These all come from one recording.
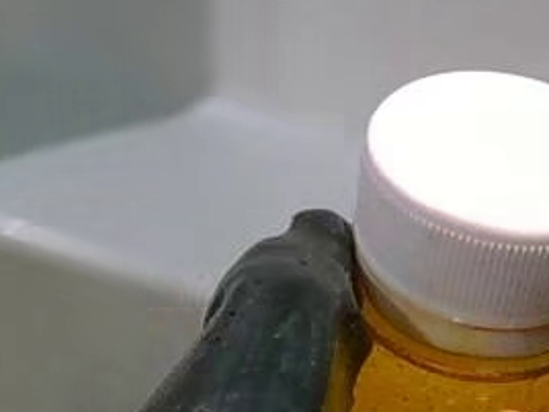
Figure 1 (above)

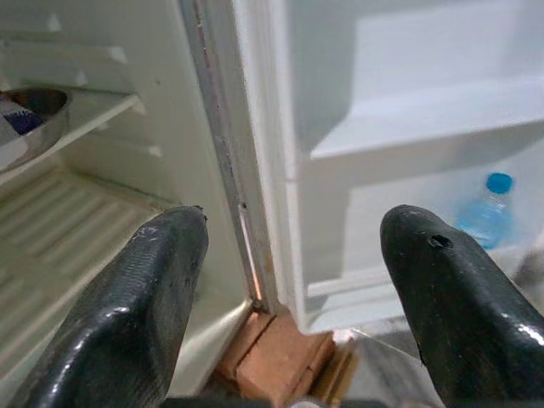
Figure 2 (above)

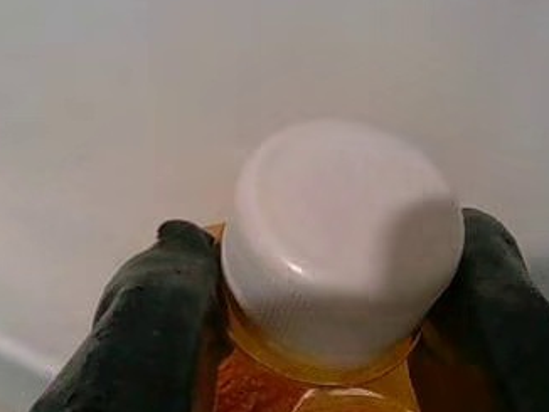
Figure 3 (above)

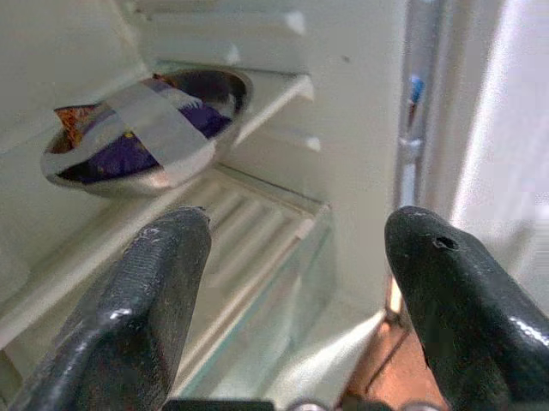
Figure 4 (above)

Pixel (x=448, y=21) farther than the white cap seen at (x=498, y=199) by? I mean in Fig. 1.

Roughly 13cm.

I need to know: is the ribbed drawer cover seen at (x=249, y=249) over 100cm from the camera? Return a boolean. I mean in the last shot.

false

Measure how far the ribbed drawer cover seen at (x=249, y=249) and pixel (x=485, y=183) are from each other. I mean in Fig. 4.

About 25cm.

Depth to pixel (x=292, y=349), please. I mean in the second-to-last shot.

Its depth is about 8cm.

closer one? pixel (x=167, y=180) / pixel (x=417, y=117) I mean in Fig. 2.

Pixel (x=417, y=117) is nearer.

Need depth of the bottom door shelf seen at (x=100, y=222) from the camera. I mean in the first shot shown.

The bottom door shelf seen at (x=100, y=222) sits about 23cm away.

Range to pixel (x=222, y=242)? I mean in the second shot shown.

The camera is 58cm from pixel (x=222, y=242).

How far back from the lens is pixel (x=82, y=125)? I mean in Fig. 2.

It's roughly 38cm from the lens.

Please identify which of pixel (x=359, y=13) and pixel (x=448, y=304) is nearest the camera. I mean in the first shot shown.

Pixel (x=448, y=304) is nearer the lens.

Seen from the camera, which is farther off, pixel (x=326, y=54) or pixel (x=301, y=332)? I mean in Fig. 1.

The farther one is pixel (x=326, y=54).

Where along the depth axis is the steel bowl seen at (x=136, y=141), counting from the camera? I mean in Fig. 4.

That's 24cm.

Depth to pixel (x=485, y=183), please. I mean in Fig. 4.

It's 30cm away.

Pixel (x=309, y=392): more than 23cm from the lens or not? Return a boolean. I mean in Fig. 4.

true

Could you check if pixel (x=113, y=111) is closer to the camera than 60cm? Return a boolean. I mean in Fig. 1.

true

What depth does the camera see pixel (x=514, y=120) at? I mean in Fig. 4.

It's 25cm away.

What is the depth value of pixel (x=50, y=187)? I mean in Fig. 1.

Its depth is about 24cm.

